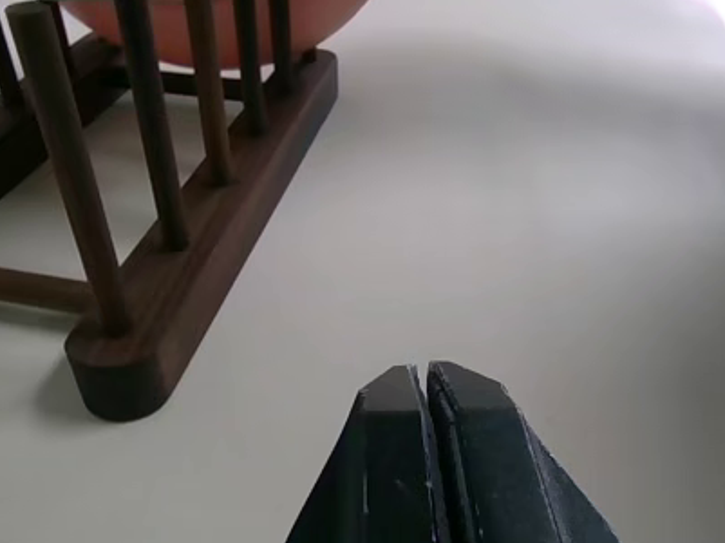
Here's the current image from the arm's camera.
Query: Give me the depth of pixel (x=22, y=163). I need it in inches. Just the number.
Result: 11.0
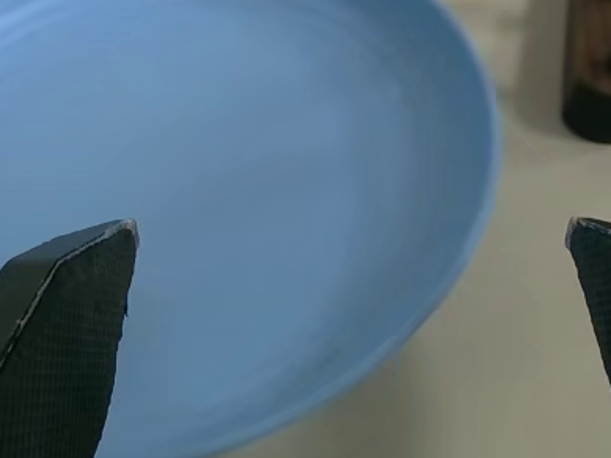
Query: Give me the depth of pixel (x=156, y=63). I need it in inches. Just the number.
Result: 8.3
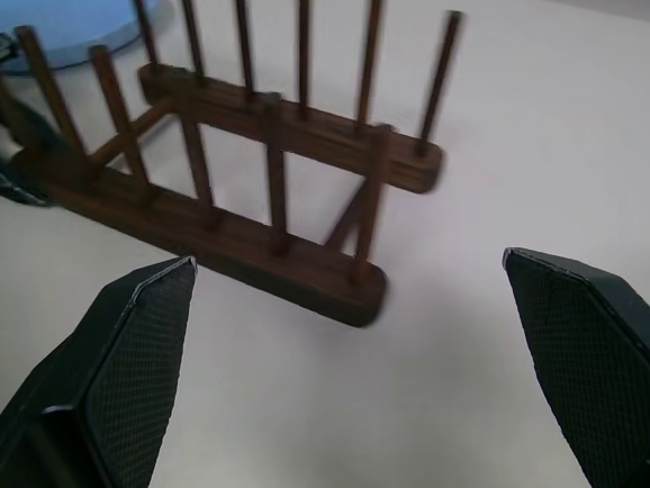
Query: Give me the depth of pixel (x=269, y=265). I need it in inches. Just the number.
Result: 7.9
